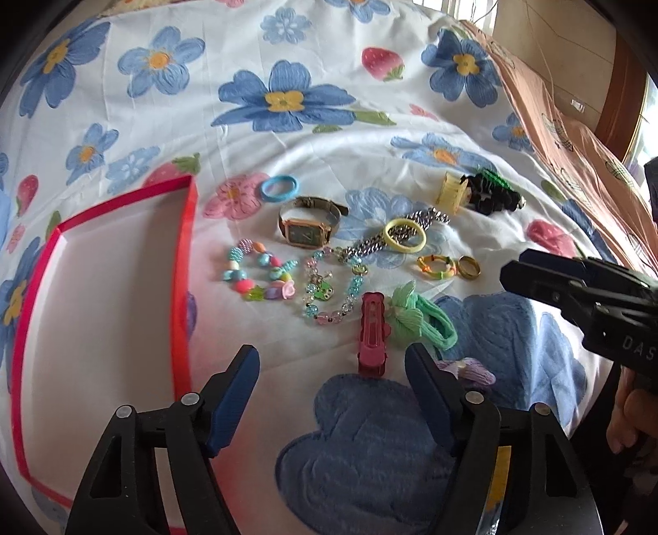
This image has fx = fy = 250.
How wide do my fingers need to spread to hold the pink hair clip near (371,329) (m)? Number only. 0.017
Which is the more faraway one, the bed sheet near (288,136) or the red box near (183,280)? bed sheet
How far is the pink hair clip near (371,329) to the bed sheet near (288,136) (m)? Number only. 0.314
